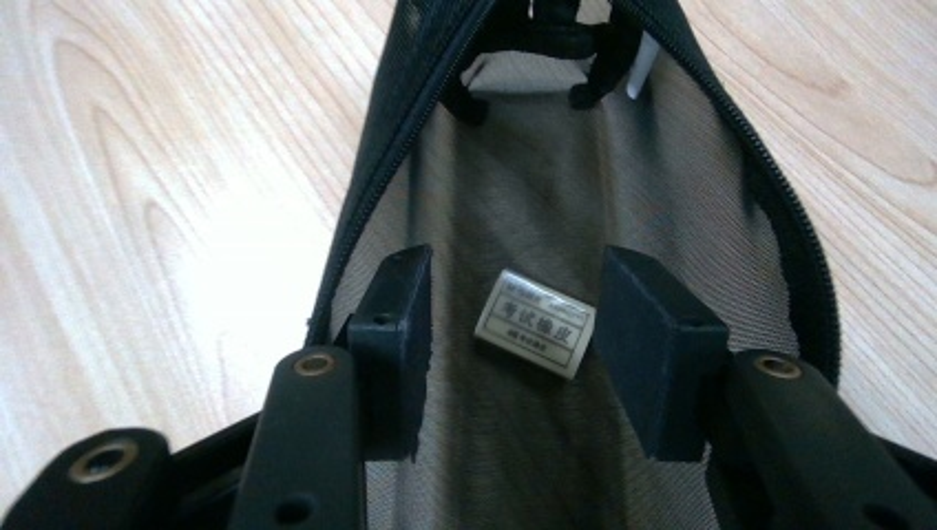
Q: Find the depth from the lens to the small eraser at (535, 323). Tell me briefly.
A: 15.1 cm, roughly.
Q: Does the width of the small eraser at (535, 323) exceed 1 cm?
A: Yes
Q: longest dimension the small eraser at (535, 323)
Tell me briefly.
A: close to 3.4 cm
